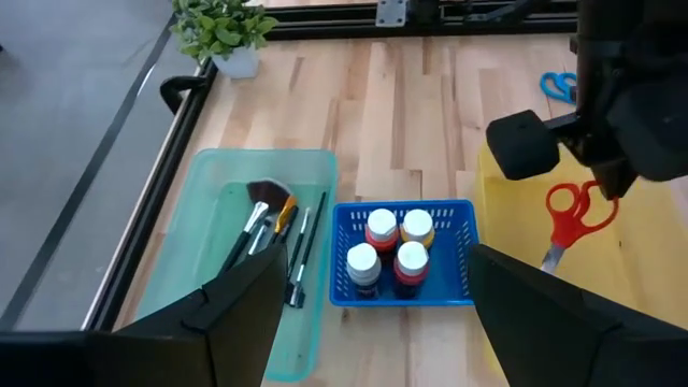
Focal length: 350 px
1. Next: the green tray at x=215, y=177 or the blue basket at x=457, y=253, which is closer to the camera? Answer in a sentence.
Of the green tray at x=215, y=177 and the blue basket at x=457, y=253, the camera is closer to the blue basket.
